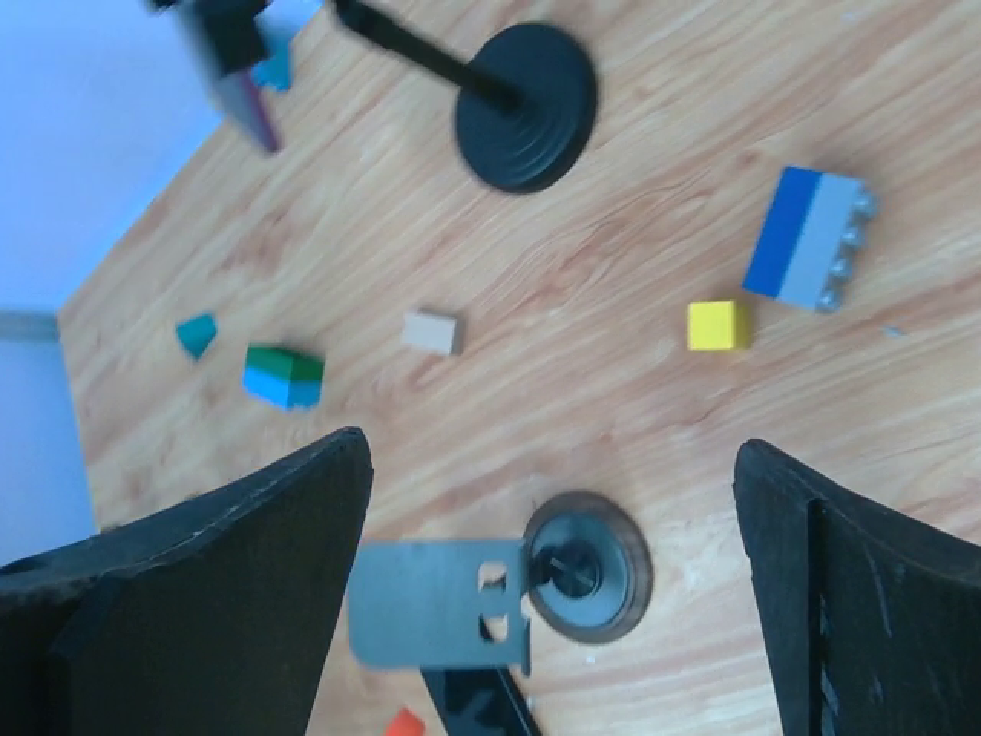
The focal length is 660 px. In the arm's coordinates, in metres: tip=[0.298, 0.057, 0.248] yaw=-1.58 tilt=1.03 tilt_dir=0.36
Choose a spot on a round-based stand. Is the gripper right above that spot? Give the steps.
Round-based stand: pixel (589, 555)
Spot straight below the gripper: (801, 415)
Gap right in the image: about -0.125 m
Gap up in the image: about -0.085 m
Image right, in the arm's axes = (cos(yaw), sin(yaw)) = (cos(-1.58), sin(-1.58)) = (-0.009, -1.000)
Image up, in the arm's axes = (-sin(yaw), cos(yaw)) = (1.000, -0.009)
Move = gap right * image right + gap up * image up = -0.125 * (-0.009, -1.000) + (-0.085) * (1.000, -0.009) = (-0.084, 0.126) m
Goal = tip + move = (0.298, 0.057) + (-0.084, 0.126) = (0.214, 0.183) m
Distance to move = sqrt((-0.084)^2 + 0.126^2) = 0.151 m
Lined up (within 0.02 m)? 0.151 >= 0.02, so no
